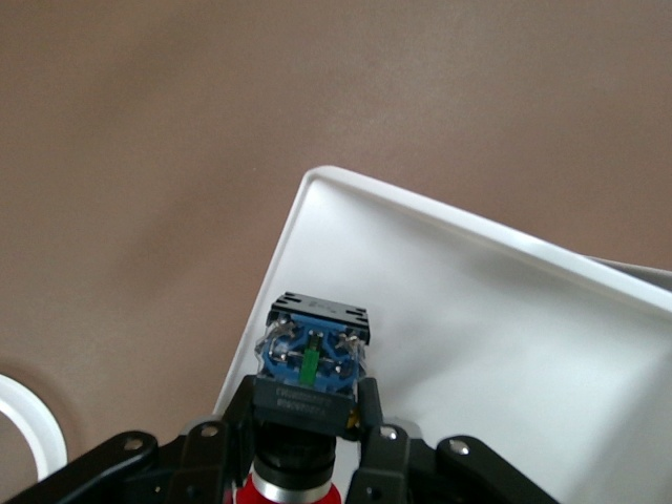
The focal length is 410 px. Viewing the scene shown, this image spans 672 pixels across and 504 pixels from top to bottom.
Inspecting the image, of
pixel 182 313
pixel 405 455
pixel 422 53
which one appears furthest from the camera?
pixel 182 313

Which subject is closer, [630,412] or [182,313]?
[630,412]

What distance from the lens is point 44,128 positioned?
0.324 meters

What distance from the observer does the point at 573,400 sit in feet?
0.590

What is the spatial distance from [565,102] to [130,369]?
1.338 ft

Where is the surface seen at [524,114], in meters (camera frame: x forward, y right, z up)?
(0.302, 0.139, 0.104)

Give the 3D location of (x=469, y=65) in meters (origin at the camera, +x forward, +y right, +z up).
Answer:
(0.300, 0.098, 0.140)

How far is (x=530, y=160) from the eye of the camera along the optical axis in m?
0.306

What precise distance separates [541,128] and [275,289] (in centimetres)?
24.0

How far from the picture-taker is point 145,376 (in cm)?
34.4

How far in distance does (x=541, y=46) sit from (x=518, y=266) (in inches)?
8.31

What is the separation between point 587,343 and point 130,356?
13.16 inches

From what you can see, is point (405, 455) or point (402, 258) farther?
point (402, 258)

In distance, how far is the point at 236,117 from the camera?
1.032 feet

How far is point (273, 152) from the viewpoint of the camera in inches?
12.46

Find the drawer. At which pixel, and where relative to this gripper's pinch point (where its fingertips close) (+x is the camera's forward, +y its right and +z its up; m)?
(504, 315), offset (0.016, 0.085, 0.032)

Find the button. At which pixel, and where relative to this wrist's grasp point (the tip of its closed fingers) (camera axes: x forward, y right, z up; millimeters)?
(312, 370), offset (-27, 2, 21)

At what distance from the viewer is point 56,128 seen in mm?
324

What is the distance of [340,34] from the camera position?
0.303m
